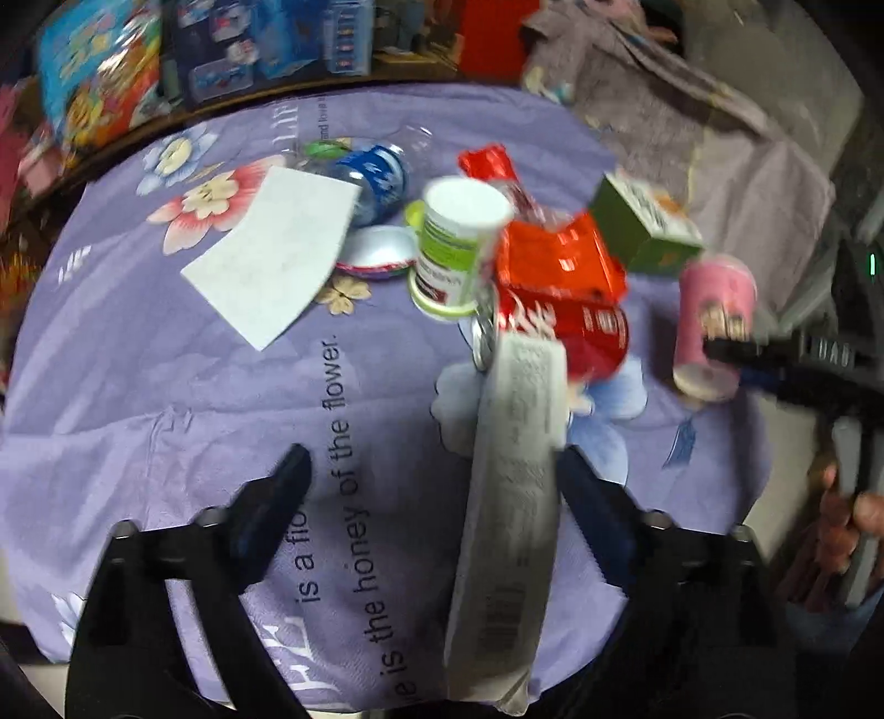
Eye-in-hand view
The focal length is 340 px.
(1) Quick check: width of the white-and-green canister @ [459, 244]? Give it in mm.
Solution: 46
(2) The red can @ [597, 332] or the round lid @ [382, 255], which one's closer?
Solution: red can
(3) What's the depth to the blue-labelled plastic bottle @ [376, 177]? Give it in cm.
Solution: 24
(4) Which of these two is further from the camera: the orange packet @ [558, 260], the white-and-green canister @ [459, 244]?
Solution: orange packet
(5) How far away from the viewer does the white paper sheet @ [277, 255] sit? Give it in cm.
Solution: 24
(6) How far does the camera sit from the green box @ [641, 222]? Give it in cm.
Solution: 25
